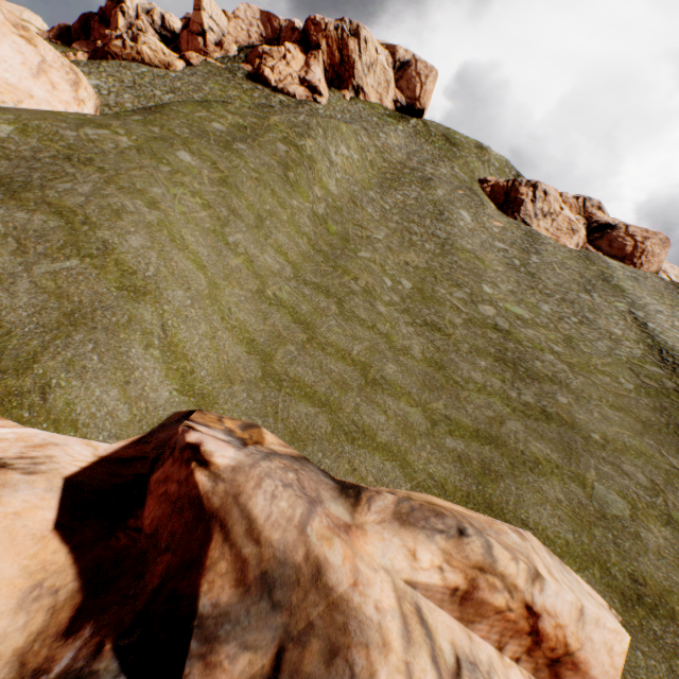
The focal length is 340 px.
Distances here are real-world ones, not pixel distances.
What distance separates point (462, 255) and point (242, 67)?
5125 cm

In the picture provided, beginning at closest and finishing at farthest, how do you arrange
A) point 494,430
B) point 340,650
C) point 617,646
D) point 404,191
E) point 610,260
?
point 340,650 < point 617,646 < point 494,430 < point 404,191 < point 610,260

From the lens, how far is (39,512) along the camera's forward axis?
5.92 m

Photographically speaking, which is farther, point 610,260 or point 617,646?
point 610,260

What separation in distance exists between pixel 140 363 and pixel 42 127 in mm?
14103

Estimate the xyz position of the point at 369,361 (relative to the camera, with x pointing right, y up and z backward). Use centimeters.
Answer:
(134, -96, -1502)

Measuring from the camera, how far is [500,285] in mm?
26281

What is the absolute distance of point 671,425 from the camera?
53.8ft

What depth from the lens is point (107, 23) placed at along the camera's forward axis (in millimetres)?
58656

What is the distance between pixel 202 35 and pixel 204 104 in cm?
4530

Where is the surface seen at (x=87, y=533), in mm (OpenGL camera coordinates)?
(-4439, -3411, -5980)

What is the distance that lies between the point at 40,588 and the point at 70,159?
15.6m

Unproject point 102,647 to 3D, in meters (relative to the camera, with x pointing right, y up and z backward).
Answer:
(-3.27, -4.25, -4.68)

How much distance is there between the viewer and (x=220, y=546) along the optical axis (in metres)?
5.02

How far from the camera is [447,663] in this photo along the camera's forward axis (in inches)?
212

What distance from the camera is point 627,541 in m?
10.7

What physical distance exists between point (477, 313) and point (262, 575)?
20341mm

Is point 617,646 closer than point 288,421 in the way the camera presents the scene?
Yes

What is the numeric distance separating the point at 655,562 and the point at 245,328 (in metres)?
15.2

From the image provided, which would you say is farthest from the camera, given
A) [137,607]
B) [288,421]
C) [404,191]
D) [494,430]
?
[404,191]

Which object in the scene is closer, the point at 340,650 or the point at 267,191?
the point at 340,650

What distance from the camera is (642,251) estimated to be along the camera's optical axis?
136 ft

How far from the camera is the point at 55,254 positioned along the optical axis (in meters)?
9.78
